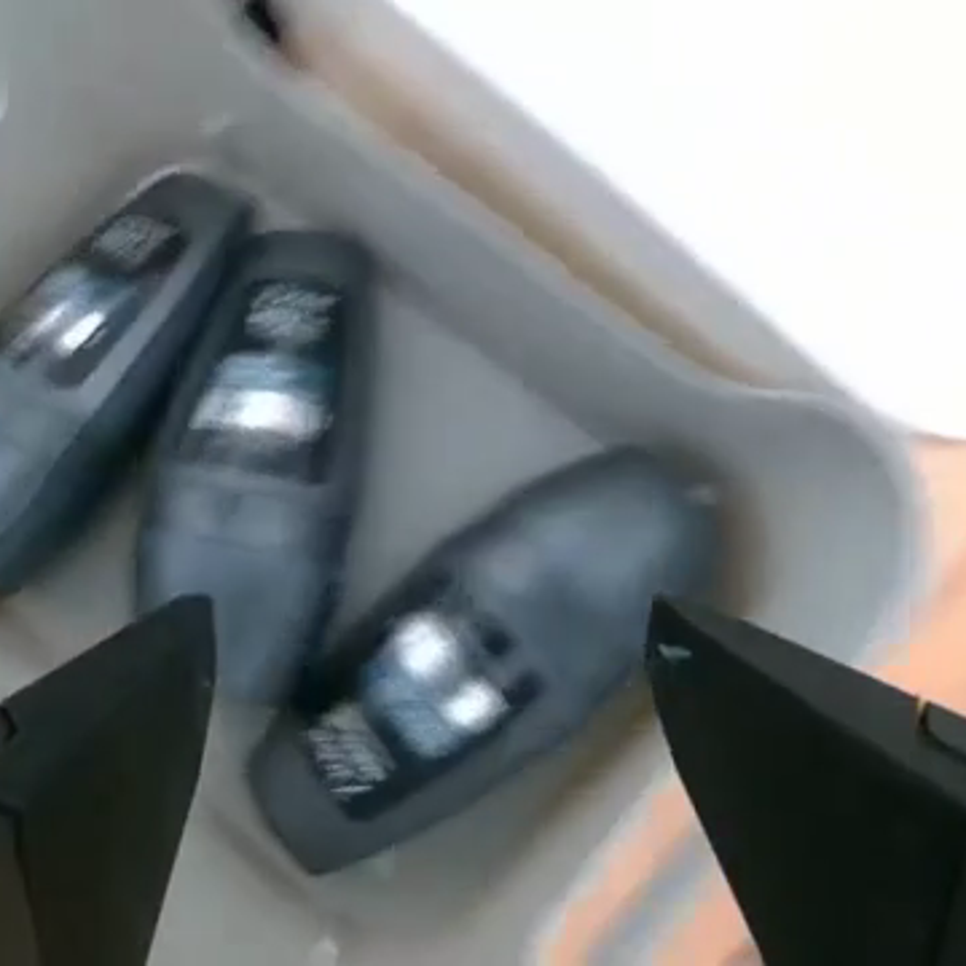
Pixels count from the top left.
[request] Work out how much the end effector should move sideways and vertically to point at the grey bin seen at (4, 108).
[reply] left: 8.3 cm and up: 6.9 cm
